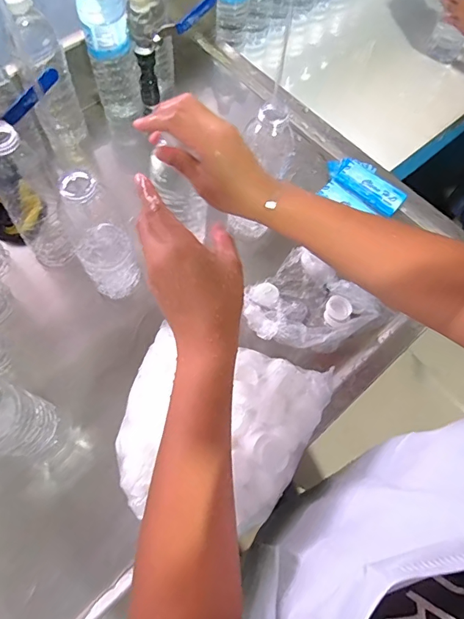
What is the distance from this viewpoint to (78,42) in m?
0.590

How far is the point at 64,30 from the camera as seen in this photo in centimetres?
65.4

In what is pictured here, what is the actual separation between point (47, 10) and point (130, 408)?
1.952 feet

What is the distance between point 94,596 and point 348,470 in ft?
0.965

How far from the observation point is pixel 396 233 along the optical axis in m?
0.396

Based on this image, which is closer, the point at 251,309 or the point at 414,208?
the point at 251,309

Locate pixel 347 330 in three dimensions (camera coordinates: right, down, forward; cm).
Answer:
(14.4, 2.6, 54.1)

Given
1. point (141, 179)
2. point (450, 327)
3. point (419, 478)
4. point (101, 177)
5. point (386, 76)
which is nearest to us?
point (419, 478)

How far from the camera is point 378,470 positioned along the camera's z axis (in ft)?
1.172

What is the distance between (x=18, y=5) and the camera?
46.4cm

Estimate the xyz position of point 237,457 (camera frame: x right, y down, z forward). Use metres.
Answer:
(0.006, 0.146, 0.425)

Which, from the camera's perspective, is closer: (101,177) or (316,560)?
(316,560)

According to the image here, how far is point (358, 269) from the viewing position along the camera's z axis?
41.3 centimetres

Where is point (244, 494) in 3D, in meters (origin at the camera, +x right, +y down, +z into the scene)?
(0.012, 0.175, 0.412)

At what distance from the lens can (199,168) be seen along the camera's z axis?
0.394 meters

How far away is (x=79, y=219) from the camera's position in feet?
1.961

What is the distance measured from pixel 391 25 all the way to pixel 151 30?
58.2 cm

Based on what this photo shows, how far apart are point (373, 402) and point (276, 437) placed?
1107 millimetres

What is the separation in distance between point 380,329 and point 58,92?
55.1 centimetres

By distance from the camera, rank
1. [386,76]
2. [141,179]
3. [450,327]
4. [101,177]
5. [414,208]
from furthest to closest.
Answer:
[386,76]
[101,177]
[414,208]
[450,327]
[141,179]

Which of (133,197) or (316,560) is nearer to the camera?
(316,560)

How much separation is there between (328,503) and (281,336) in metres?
0.196

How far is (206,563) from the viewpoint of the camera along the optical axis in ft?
0.949
